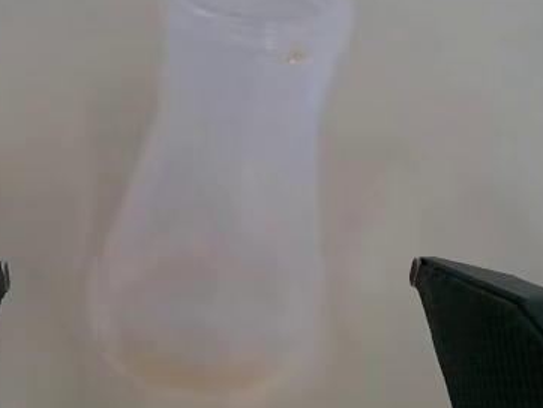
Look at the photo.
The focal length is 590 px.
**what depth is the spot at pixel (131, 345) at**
17.5 cm

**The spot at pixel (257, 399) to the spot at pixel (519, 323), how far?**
11.2 cm

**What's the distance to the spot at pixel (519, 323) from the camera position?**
7.6 cm

